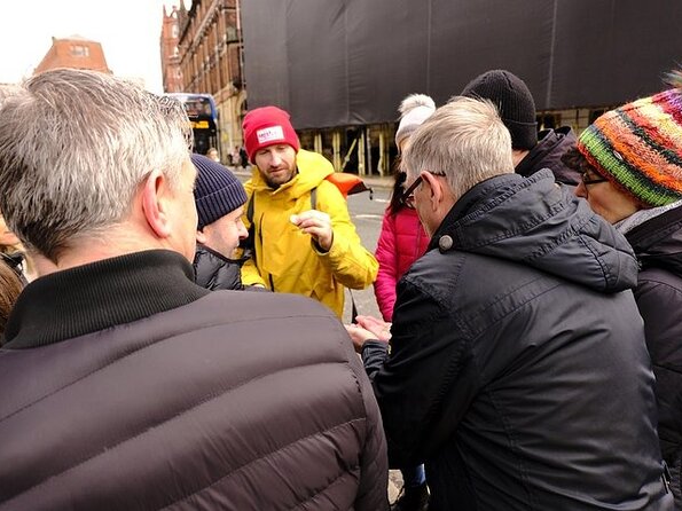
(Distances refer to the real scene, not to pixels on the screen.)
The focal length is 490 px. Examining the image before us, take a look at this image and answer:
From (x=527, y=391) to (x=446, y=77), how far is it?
17.2m

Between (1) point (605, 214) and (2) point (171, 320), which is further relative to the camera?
(1) point (605, 214)

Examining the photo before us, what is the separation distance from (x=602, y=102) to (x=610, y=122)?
41.9ft

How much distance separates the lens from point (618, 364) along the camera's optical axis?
4.00 feet

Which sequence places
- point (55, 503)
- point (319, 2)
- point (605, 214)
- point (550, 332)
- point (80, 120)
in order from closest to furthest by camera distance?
point (55, 503) → point (80, 120) → point (550, 332) → point (605, 214) → point (319, 2)

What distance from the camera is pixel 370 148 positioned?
23220 mm

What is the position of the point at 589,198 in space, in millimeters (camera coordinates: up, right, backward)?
(195, 855, -1728)

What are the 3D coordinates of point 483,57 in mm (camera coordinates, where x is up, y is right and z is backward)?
(6079, 4361, -15348)

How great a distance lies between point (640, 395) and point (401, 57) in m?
19.0

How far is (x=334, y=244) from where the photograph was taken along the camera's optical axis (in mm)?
2410

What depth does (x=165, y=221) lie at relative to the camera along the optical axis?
36.4 inches

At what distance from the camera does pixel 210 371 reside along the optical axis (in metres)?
0.76

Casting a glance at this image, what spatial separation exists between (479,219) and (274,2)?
26700 millimetres

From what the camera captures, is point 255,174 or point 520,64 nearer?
point 255,174

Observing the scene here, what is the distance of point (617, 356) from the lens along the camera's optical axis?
1.22 metres

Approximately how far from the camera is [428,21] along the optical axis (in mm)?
17248

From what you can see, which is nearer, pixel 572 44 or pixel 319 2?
pixel 572 44

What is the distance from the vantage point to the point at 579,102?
1306 cm

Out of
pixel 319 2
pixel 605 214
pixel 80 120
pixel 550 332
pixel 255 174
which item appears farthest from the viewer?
pixel 319 2

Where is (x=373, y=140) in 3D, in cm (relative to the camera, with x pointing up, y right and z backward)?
(534, 148, -2299)

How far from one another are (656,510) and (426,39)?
1820 cm

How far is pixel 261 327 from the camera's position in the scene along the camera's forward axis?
84 cm

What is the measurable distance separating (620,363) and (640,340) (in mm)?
97
